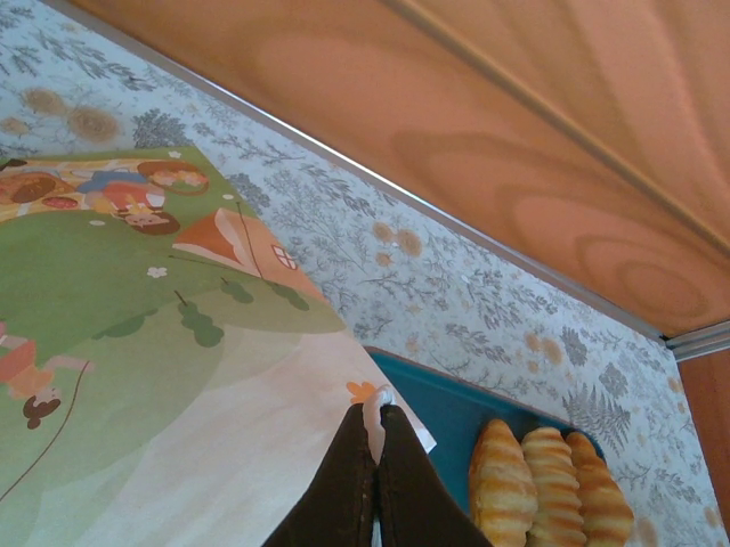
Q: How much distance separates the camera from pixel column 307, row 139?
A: 21.7 inches.
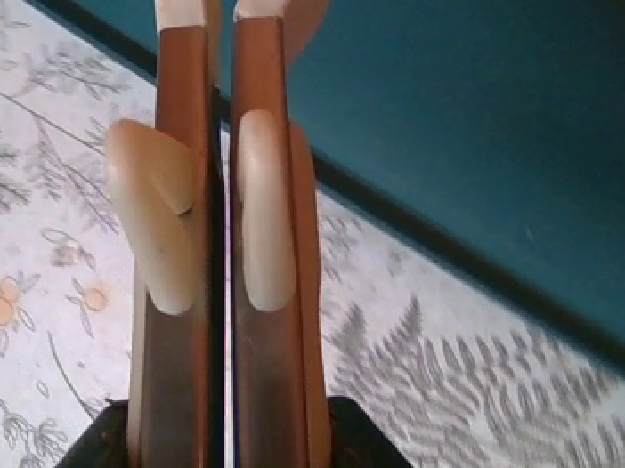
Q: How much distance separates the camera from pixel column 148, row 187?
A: 3.2 inches.
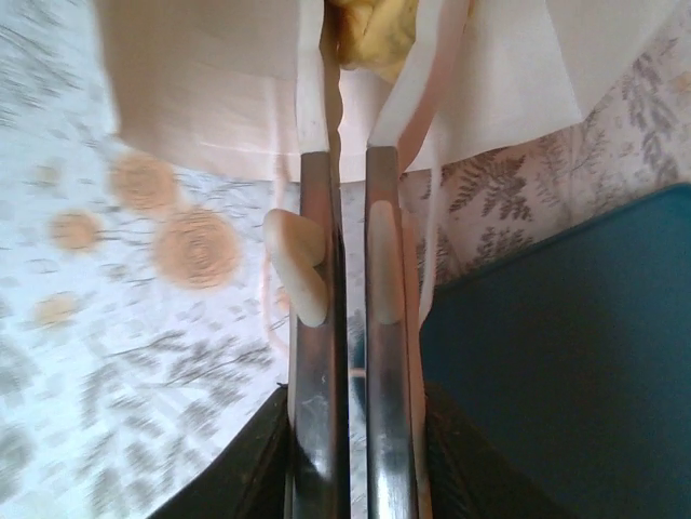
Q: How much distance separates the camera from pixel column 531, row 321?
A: 9.6 inches.
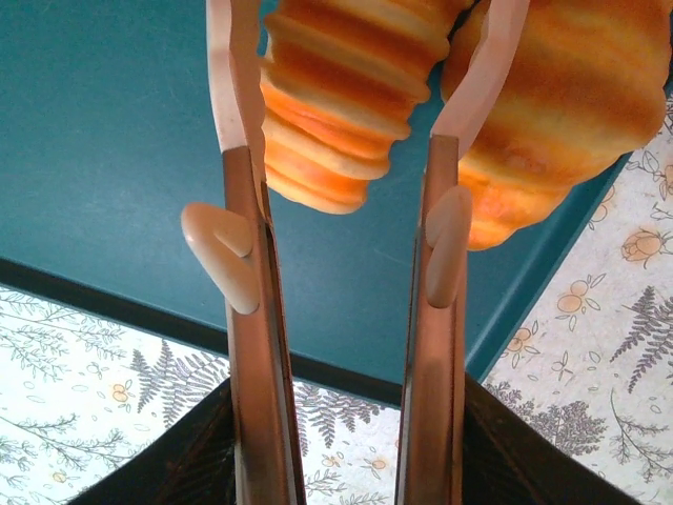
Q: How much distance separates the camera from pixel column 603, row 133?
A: 5.2 inches.
